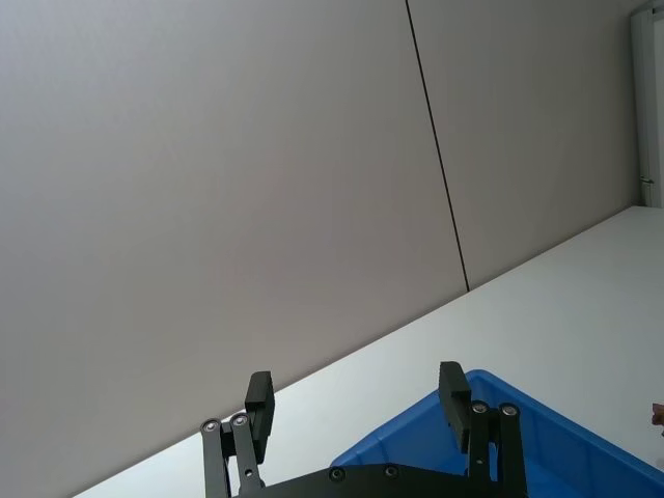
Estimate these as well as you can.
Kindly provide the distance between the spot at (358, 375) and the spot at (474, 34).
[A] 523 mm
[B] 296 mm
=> A
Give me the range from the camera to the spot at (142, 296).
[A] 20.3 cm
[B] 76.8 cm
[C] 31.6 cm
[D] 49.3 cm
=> D
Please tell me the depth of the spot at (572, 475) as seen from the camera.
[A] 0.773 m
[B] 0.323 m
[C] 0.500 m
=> B
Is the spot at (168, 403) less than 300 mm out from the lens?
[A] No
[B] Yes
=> A
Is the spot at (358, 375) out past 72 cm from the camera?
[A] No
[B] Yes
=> A
